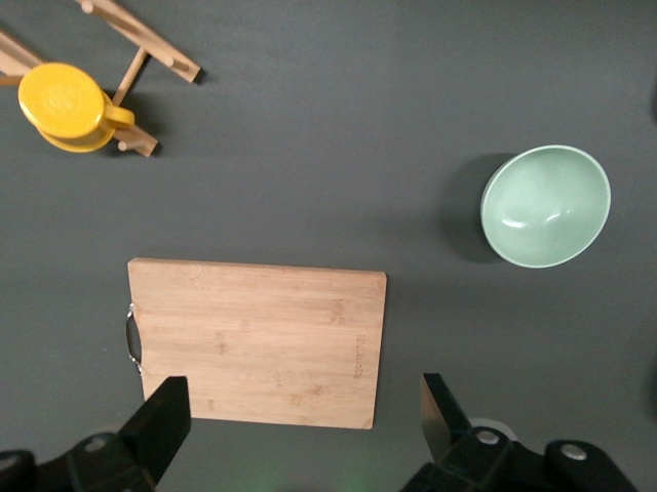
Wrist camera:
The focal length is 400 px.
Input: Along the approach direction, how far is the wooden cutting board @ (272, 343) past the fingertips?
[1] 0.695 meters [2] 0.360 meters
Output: 2
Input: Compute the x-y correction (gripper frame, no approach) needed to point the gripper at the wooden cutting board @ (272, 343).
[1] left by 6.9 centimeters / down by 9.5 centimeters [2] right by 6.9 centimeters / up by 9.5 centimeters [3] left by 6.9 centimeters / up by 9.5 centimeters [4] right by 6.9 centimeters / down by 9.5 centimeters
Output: 1
